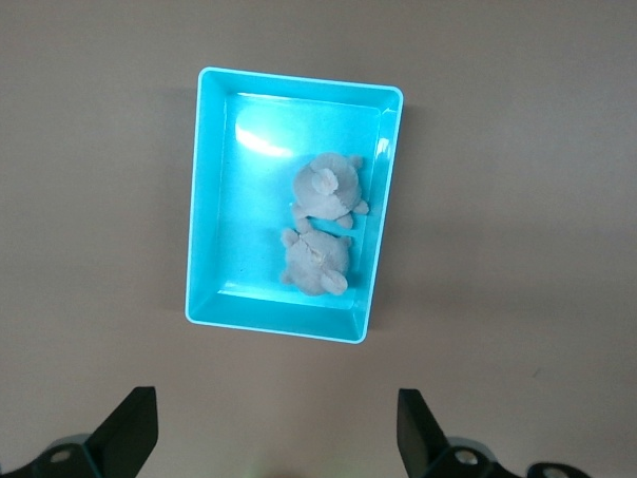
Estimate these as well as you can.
[INFO] sideways move to the blue bin at <208, 202>: 4.7 in to the left.
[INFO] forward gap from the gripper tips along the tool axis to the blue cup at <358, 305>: Can't see any blue cup.
